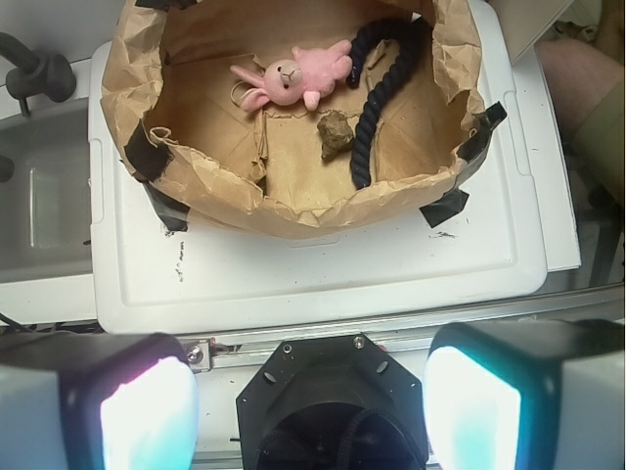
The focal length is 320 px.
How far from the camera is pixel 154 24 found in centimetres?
19.6

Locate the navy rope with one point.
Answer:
[377, 92]

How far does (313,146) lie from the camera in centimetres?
29.5

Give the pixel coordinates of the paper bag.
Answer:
(292, 211)

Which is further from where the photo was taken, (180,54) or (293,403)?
(180,54)

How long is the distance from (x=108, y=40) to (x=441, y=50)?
0.314m

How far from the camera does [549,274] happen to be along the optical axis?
0.913 feet

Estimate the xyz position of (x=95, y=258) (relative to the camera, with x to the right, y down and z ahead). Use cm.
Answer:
(-18.8, 1.8, 29.1)

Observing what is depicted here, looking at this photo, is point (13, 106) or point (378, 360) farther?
point (13, 106)

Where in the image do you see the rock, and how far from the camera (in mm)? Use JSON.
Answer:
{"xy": [335, 134], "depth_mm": 267}

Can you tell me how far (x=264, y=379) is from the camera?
26.5 centimetres

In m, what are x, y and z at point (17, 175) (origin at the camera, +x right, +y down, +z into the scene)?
(-0.298, -0.067, 0.318)

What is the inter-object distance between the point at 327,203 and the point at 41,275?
291 mm

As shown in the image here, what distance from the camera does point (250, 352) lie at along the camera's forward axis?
0.281m

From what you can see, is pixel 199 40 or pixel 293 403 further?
pixel 199 40

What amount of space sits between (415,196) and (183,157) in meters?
0.124

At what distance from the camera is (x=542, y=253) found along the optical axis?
0.903 feet

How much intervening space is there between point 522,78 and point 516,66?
1.4 cm

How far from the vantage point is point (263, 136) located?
289 millimetres

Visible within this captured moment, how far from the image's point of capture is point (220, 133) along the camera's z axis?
296 mm
